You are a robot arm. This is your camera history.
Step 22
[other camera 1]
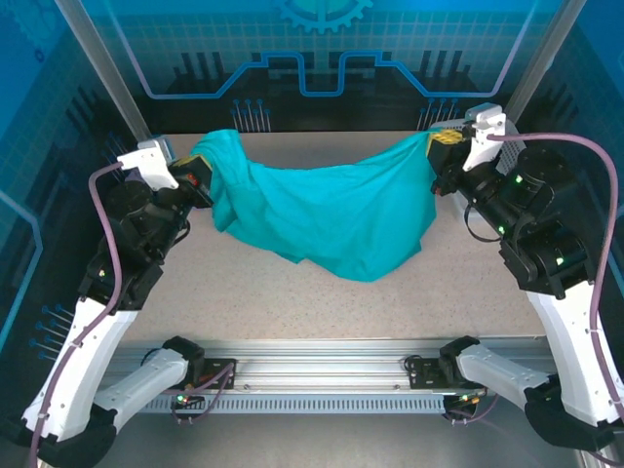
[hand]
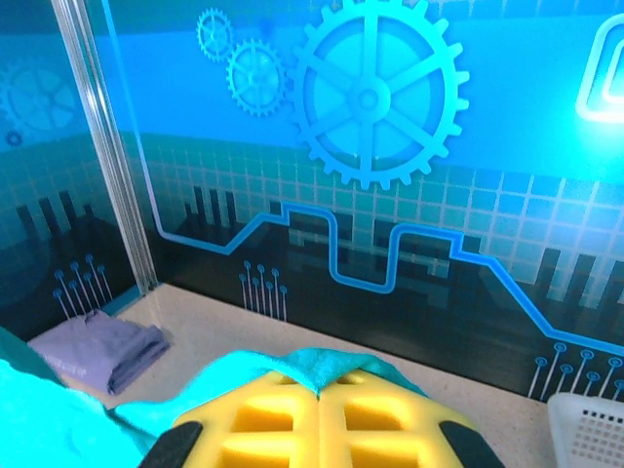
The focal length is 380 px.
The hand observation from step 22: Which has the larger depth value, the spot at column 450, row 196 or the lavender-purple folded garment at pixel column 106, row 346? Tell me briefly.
It's the lavender-purple folded garment at pixel column 106, row 346.
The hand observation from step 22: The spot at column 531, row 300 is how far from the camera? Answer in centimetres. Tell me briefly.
59.7cm.
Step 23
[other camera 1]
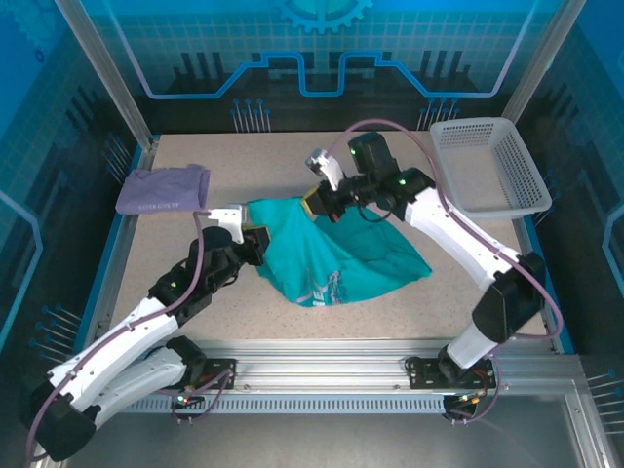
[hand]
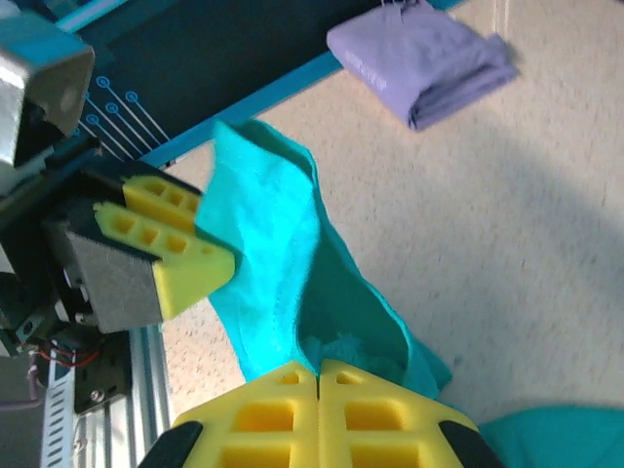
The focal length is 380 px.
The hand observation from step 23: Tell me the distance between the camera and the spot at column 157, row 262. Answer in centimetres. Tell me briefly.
Depth: 15.3cm.
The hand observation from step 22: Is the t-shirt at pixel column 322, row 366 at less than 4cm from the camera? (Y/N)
N.
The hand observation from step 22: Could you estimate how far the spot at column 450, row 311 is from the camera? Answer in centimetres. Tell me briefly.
Roughly 67.1cm from the viewpoint.
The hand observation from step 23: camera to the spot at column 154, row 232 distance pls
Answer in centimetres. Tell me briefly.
About 16.6cm from the camera.
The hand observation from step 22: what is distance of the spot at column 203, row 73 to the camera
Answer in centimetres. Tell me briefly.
Somewhere near 69.3cm.
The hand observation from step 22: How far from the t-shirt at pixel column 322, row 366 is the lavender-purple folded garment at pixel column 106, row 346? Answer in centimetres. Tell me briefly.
Close to 79.9cm.
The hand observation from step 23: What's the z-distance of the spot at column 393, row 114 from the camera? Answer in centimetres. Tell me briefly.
Around 51.1cm.
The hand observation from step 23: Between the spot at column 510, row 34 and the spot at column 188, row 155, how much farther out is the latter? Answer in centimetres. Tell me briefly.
Estimated 9.8cm.
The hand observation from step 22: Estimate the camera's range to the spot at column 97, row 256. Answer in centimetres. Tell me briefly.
Depth: 91.4cm.
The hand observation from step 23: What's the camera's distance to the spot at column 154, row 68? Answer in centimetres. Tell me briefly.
Approximately 57.4cm.
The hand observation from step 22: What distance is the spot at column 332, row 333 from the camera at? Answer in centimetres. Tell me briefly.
82.2cm.
